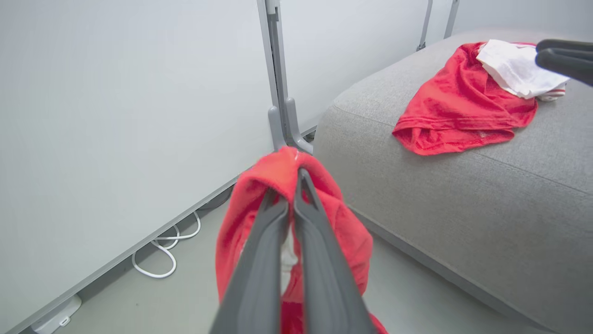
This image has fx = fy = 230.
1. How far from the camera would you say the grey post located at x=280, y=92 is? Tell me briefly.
About 0.731 m from the camera.
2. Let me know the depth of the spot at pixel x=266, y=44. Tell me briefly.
Approximately 0.617 m.
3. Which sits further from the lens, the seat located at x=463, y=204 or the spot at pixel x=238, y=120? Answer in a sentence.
The spot at pixel x=238, y=120 is more distant.
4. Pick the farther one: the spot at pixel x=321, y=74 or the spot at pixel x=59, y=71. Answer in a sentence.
The spot at pixel x=321, y=74 sits farther back.
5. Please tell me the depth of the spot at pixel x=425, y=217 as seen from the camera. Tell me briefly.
Somewhere near 0.381 m.
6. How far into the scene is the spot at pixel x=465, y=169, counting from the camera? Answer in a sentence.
It's roughly 0.314 m from the lens.
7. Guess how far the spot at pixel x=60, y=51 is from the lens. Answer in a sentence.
The camera is 0.339 m from the spot at pixel x=60, y=51.
